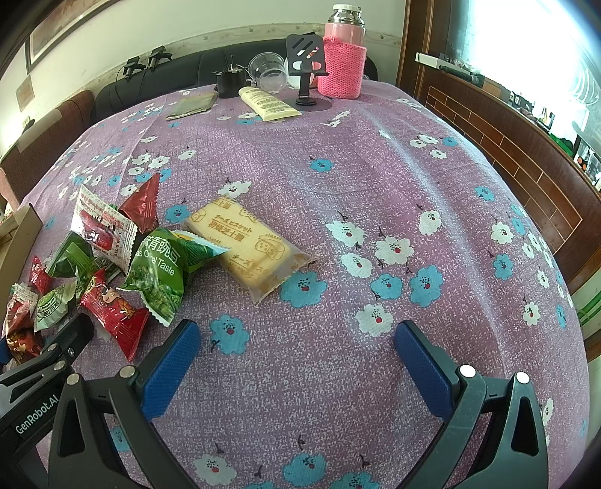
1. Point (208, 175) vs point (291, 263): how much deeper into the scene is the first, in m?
0.066 meters.
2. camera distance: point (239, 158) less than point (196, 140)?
Yes.
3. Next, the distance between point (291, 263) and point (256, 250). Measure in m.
0.021 meters.
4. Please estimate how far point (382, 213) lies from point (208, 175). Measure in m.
0.152 meters.
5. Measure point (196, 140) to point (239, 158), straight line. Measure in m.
0.085 meters.
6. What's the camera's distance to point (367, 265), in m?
0.133 meters.
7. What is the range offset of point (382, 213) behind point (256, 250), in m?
0.032 meters.
